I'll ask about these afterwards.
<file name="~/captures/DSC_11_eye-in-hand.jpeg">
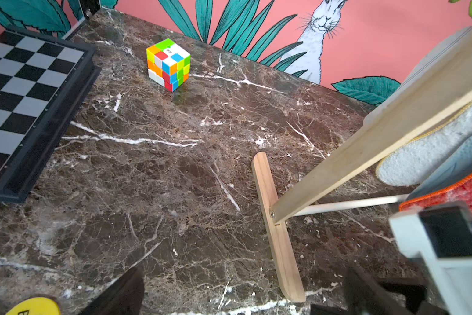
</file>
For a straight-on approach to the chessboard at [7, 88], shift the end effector 312mm left and 46mm up.
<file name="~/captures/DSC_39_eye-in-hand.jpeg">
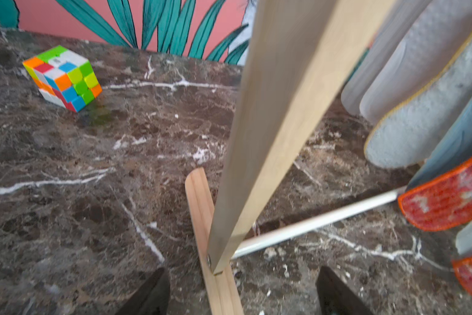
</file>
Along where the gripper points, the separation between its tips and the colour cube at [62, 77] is 230mm.
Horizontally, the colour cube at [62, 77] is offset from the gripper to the left.
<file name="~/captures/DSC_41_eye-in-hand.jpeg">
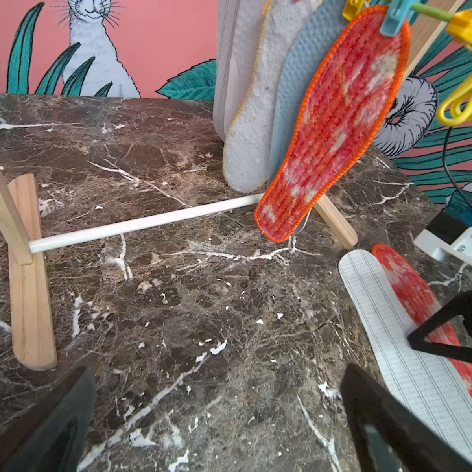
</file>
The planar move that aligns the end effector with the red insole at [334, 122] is 112mm right and 59mm up.
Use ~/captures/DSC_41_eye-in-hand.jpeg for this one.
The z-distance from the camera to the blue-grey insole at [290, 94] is 278mm.
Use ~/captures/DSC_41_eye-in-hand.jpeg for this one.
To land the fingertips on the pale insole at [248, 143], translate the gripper 45mm right, 24mm up and 295mm forward.
